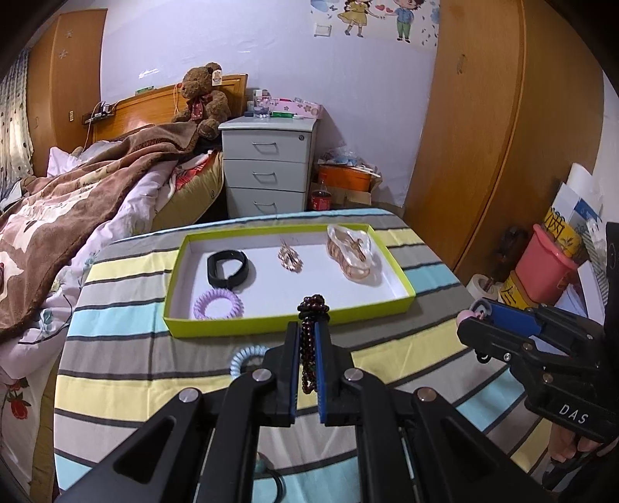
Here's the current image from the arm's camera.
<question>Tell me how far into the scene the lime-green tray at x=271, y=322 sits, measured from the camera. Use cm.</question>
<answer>22.3 cm</answer>
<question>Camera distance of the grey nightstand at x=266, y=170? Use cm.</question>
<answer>96.4 cm</answer>
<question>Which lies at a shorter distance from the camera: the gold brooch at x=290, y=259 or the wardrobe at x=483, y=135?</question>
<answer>The gold brooch</answer>
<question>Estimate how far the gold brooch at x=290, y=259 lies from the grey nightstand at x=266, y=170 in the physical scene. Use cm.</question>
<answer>77.5 cm</answer>
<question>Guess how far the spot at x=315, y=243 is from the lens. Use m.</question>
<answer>0.357 m</answer>
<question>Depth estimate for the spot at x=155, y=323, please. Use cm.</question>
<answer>22.7 cm</answer>
